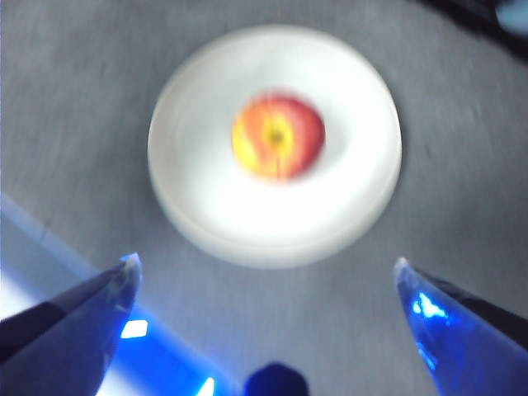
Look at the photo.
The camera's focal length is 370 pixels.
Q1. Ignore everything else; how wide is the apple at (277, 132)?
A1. 6.2 centimetres

